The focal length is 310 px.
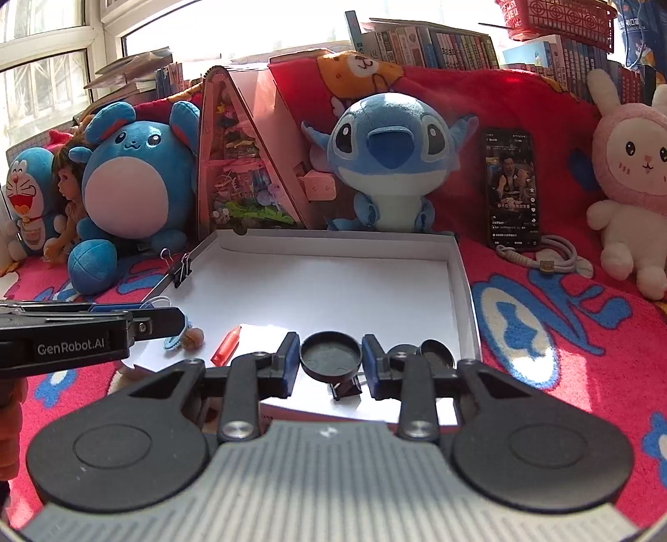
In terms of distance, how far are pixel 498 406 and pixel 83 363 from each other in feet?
0.47

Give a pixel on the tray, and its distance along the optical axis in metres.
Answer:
(460, 267), 0.283 metres

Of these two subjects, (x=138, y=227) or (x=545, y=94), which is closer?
(x=545, y=94)

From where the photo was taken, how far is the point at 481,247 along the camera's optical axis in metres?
0.37

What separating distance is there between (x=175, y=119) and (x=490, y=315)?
1.478 ft

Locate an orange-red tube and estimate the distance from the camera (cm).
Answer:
(227, 348), 24.6 cm

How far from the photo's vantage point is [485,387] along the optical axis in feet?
0.25

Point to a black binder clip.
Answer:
(345,390)

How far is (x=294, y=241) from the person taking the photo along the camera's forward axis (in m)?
0.37

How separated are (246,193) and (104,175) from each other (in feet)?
0.70

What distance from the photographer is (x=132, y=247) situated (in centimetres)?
42.4

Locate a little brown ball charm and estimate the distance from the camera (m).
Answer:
(192, 339), 0.249 m

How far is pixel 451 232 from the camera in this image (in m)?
0.34

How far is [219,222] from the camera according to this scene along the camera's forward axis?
0.41 metres

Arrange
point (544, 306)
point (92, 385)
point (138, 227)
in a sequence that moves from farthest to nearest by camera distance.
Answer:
point (138, 227) > point (544, 306) > point (92, 385)

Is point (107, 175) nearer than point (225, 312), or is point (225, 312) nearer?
point (225, 312)

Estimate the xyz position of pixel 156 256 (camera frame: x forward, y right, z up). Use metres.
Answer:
(0.415, -0.259, 0.013)

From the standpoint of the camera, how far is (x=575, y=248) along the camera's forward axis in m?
0.32

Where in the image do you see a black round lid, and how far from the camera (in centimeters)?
(331, 355), 14.4 centimeters

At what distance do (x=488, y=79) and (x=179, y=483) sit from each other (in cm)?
47.9

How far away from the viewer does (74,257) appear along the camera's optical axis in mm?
309

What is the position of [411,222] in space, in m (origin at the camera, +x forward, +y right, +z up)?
(0.343, 0.093, 0.048)
